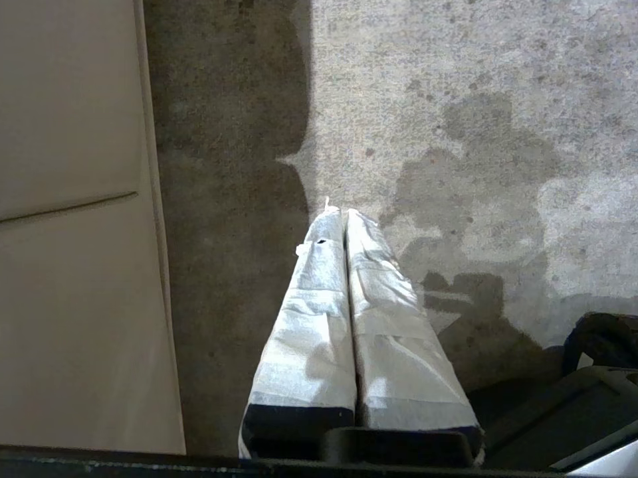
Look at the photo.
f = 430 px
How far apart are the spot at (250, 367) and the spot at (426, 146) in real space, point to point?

33.9 centimetres

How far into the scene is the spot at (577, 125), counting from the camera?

48.2 centimetres

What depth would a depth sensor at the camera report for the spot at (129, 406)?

27.1 centimetres

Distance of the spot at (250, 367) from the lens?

53.6 centimetres

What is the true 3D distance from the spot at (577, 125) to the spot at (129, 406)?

51.2 centimetres

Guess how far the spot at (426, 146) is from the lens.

48.8 centimetres

